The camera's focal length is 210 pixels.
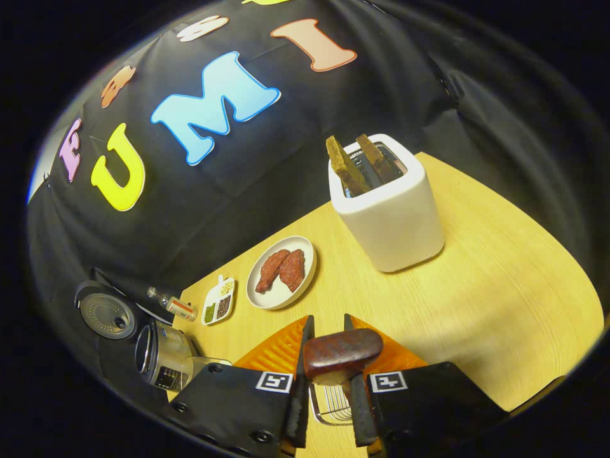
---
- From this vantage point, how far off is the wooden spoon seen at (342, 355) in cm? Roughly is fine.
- 6 cm
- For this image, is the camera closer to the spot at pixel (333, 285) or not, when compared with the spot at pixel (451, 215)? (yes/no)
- no
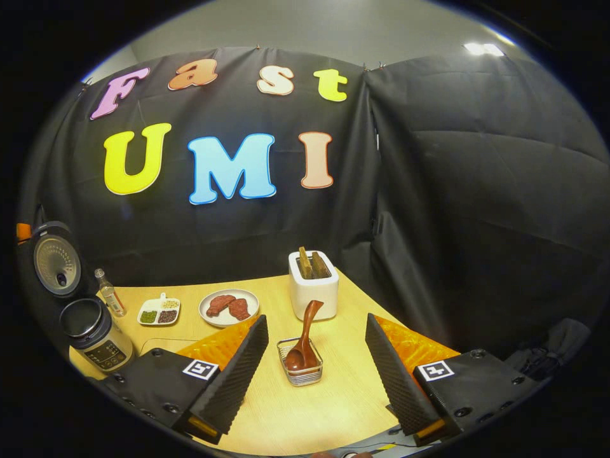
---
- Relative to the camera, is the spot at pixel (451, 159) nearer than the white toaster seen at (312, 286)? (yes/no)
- no
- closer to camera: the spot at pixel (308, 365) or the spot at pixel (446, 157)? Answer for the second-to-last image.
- the spot at pixel (308, 365)
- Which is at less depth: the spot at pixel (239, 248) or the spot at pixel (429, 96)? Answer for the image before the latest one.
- the spot at pixel (429, 96)
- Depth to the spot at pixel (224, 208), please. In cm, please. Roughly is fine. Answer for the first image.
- 65 cm
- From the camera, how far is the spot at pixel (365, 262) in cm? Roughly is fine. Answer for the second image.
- 103 cm
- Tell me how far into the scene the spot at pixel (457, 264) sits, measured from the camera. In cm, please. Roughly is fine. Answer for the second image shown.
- 65 cm
